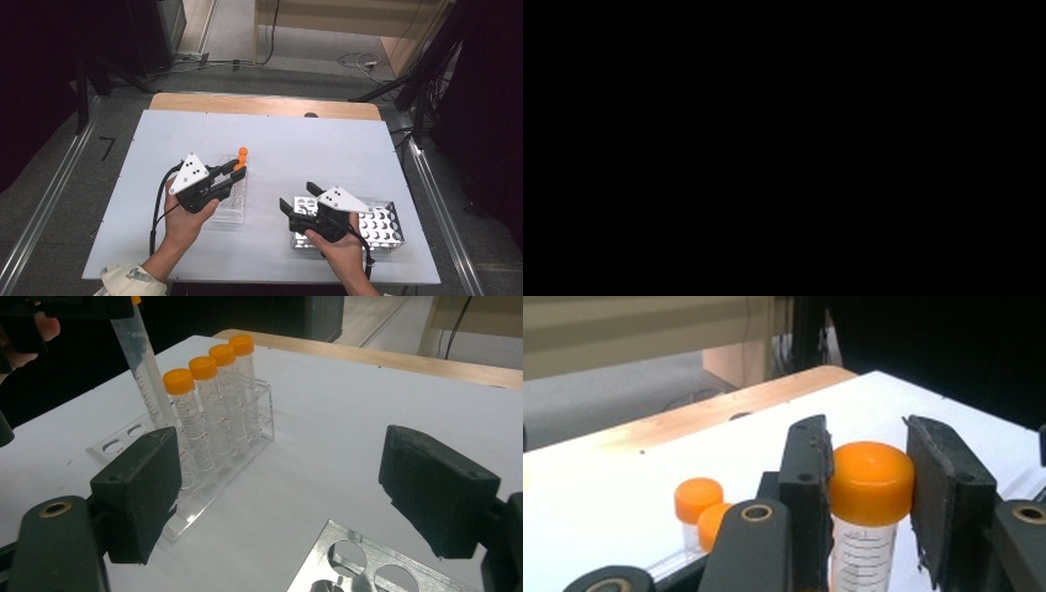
Prompt: How far from the camera would you say the surface at (686, 366) is?
(A) 494.4 cm (B) 254.8 cm
Response: (B) 254.8 cm

Prompt: i need the depth for the surface at (940, 334)
(A) 83.4 cm (B) 57.0 cm (C) 178.9 cm (D) 122.2 cm
Response: (D) 122.2 cm

Prompt: How far is the surface at (699, 519) from where the picture was taken?
(A) 36.4 cm (B) 17.1 cm (C) 24.9 cm
Response: (B) 17.1 cm

Prompt: Distance of the surface at (536, 494) from the lens?
(A) 78.4 cm (B) 36.8 cm
Response: (B) 36.8 cm

Prompt: How far is the surface at (776, 461) away from the surface at (536, 494)?
(A) 10.2 cm (B) 21.1 cm
Response: (B) 21.1 cm

Prompt: which one is more distant the surface at (633, 377) or the surface at (656, 536)
(A) the surface at (656, 536) (B) the surface at (633, 377)
Response: (B) the surface at (633, 377)

Prompt: depth of the surface at (776, 461)
(A) 25.5 cm (B) 42.5 cm
Response: (B) 42.5 cm

Prompt: How far is the surface at (940, 334) to the surface at (633, 377)?
(A) 173.5 cm (B) 608.8 cm (C) 92.7 cm (D) 325.0 cm
Response: (A) 173.5 cm

